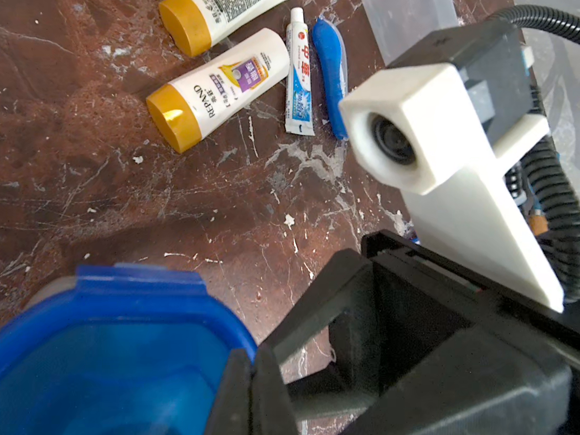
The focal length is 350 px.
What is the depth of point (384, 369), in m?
0.155
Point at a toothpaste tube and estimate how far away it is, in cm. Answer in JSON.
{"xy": [300, 96], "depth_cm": 30.6}
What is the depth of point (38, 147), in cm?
21.3
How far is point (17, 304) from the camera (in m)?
0.196
